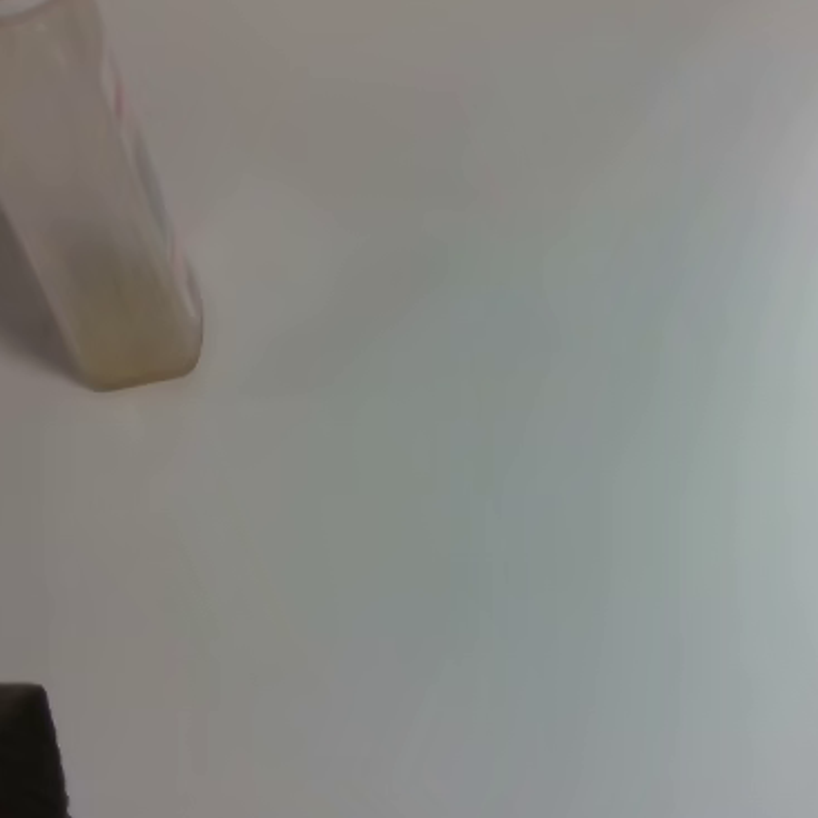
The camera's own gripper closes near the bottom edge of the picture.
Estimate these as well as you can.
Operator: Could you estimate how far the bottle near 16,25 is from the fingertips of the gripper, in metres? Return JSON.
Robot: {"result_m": 0.318}
